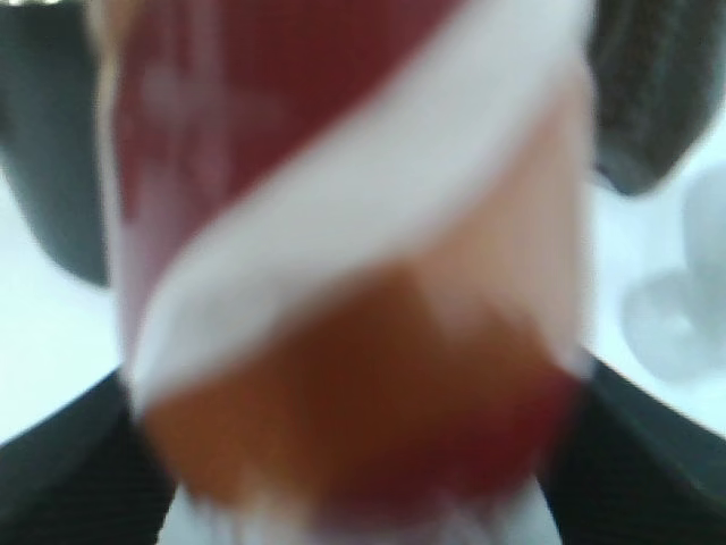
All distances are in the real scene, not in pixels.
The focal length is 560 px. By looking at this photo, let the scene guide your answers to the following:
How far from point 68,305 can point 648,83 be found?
182mm

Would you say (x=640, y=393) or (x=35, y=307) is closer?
(x=640, y=393)

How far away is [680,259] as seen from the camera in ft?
0.580

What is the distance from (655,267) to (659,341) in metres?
0.030

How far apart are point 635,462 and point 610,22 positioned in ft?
0.430

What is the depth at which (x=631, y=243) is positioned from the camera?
0.183 metres

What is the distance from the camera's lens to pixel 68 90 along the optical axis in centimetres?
11.5

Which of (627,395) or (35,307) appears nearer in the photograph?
(627,395)

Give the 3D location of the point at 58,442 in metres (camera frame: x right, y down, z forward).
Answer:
(-0.042, 0.026, 0.077)

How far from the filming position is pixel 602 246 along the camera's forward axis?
18.3cm

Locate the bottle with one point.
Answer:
(340,227)

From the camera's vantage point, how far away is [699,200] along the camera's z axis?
7.67 inches

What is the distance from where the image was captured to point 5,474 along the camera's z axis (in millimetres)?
69

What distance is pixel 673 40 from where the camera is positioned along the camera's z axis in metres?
0.155

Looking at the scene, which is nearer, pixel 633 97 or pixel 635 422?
pixel 635 422

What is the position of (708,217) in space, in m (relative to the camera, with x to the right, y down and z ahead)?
(0.115, -0.012, 0.189)

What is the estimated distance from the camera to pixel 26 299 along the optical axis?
0.166 metres

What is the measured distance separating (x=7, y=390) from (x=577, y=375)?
0.138 meters
